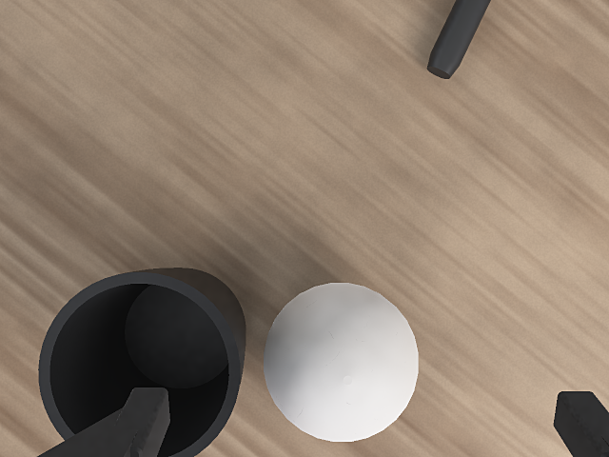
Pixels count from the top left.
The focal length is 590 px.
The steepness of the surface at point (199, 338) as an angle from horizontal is 0 degrees.
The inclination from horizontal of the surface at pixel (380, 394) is 24 degrees.
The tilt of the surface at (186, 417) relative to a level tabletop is 87 degrees.
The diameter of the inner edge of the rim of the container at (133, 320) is 53 millimetres.
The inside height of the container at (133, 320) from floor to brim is 66 millimetres.
